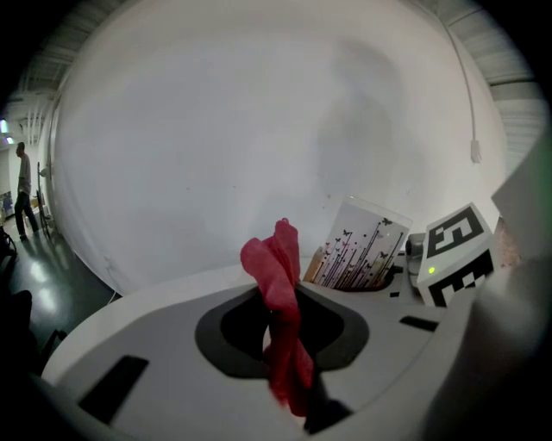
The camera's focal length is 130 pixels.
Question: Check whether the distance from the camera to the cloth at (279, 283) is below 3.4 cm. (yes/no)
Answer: No

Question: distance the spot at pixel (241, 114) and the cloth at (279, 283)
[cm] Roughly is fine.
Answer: 30

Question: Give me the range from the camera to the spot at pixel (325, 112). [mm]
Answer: 208

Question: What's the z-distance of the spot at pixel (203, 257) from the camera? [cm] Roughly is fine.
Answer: 33

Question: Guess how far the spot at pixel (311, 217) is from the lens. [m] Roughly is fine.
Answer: 0.29

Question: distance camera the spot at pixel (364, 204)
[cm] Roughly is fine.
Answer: 27

